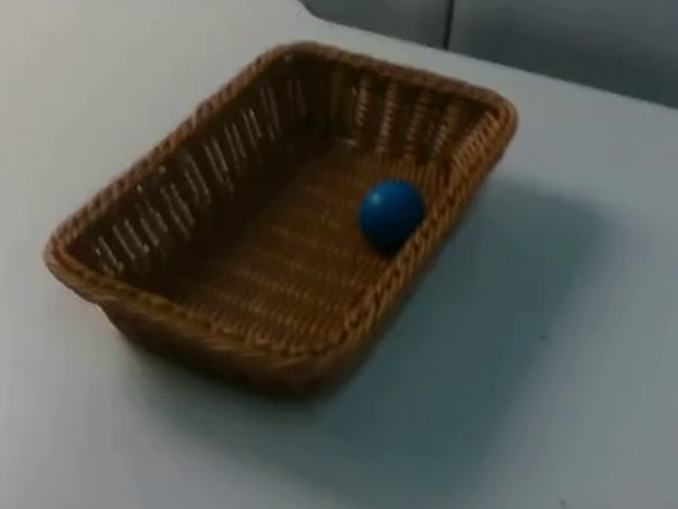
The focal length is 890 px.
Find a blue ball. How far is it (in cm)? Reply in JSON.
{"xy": [394, 206], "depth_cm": 56.8}
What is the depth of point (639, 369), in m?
0.528
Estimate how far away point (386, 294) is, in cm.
49.0
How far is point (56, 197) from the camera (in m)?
0.640
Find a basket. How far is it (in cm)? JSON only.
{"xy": [224, 253], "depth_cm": 59.2}
